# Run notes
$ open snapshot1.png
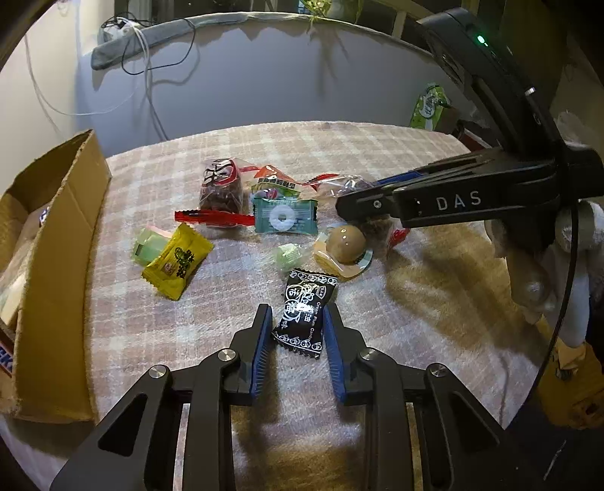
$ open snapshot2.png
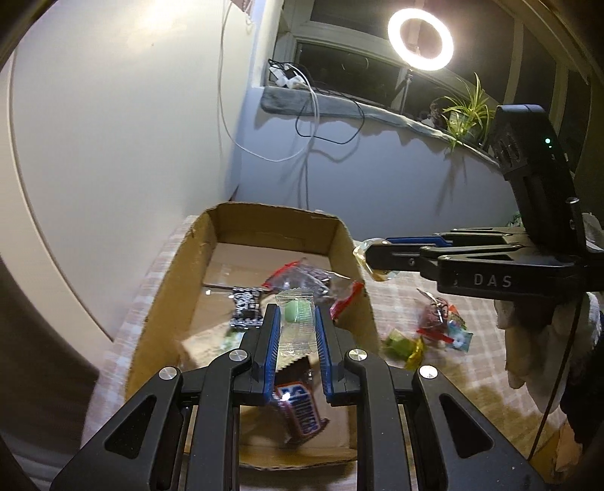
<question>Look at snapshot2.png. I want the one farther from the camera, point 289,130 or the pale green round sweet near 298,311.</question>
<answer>Point 289,130.</answer>
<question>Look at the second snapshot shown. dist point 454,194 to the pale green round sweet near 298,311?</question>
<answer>0.834 meters.</answer>
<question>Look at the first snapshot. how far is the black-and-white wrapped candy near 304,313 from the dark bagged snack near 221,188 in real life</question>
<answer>0.096 meters.</answer>
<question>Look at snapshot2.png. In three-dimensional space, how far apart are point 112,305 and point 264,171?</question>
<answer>0.586 meters.</answer>
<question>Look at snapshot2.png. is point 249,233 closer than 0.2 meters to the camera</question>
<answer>No.</answer>
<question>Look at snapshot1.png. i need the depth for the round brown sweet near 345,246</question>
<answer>0.152 meters.</answer>
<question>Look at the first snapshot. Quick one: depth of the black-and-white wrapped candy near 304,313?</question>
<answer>0.124 meters.</answer>
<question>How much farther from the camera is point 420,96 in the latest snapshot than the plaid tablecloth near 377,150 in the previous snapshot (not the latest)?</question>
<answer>0.747 meters.</answer>
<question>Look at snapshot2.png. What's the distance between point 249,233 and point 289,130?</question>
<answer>0.445 meters.</answer>
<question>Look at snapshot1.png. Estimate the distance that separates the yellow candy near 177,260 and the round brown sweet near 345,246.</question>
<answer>0.108 meters.</answer>
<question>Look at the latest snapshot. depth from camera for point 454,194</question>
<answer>0.690 meters.</answer>
